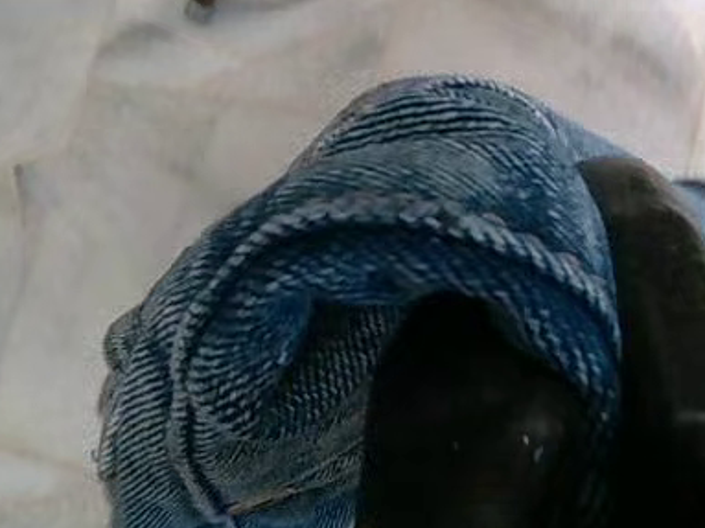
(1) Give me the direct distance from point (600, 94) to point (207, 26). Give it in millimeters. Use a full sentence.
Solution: Going straight from point (600, 94) to point (207, 26) covers 411 mm.
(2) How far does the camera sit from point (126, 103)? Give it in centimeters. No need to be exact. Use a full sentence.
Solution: Point (126, 103) lies at roughly 79 cm from the camera.
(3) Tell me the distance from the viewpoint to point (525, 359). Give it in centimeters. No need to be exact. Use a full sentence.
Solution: Point (525, 359) is at a depth of 5 cm.
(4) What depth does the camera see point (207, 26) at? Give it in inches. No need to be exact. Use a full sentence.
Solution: The estimated depth of point (207, 26) from the camera is 31 in.
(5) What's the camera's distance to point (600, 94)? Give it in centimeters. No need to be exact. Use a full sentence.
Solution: From the lens, point (600, 94) is about 62 cm away.
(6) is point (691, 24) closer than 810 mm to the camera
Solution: yes
